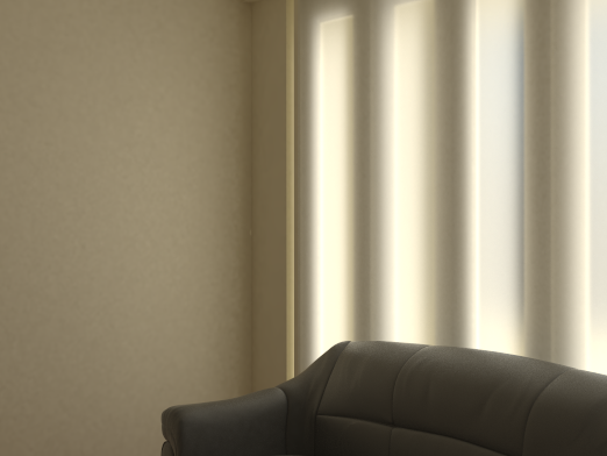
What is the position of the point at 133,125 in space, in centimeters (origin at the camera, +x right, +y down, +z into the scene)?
(-87, -53, 529)

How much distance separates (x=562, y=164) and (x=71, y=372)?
2646 millimetres

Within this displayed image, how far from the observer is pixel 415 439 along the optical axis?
12.8ft

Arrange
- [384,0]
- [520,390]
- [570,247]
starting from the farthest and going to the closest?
[384,0] > [570,247] > [520,390]

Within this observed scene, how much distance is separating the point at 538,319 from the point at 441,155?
85 cm

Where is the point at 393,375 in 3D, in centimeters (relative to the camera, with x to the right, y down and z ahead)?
(35, 58, 407)

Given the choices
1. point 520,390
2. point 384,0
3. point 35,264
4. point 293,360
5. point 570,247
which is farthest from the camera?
point 293,360

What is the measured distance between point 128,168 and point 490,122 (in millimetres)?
1998

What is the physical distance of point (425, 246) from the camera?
4491mm

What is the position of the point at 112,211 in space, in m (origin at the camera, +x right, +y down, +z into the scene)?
(-0.97, -0.09, 5.23)

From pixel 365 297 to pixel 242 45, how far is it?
5.49 ft

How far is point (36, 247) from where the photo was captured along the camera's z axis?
501 cm

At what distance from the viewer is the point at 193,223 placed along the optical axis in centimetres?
549

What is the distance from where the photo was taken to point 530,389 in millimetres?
3519

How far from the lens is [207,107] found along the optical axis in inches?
218

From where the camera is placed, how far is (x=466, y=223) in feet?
14.0

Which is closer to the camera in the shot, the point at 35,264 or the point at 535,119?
the point at 535,119

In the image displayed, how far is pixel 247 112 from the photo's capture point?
18.6 ft

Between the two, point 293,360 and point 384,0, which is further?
point 293,360

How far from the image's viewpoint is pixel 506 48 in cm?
407

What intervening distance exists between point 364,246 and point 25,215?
1.64 meters

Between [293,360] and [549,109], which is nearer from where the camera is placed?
[549,109]

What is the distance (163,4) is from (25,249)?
4.80 ft
